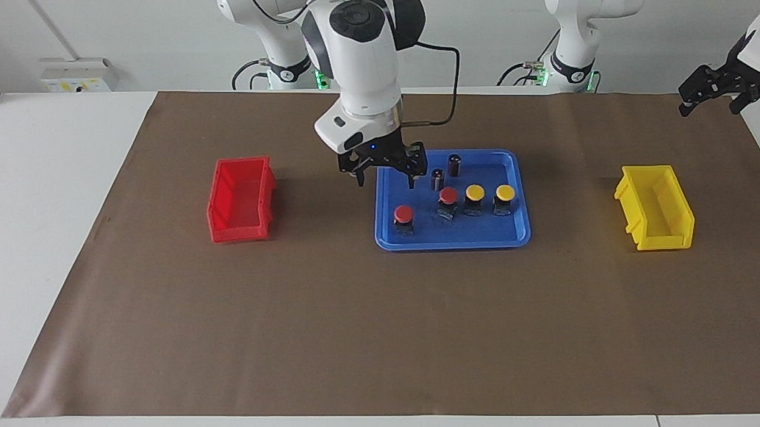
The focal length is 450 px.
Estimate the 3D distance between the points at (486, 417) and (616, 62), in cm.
169.5
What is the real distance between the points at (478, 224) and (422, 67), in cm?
114.1
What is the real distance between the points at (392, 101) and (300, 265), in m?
0.477
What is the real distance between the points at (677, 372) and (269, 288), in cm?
79.4
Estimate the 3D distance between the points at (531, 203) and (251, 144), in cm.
70.0
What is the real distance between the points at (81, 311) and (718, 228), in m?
1.336
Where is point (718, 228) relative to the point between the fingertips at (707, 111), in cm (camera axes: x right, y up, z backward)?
17.3, -22.6, -24.2
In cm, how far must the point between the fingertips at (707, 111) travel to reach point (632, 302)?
39.2
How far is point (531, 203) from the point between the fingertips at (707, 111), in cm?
39.3
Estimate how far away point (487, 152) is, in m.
1.102
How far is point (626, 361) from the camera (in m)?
0.837
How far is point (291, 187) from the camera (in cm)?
105.4
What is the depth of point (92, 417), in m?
0.770
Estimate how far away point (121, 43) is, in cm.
181.1
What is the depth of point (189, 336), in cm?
85.4
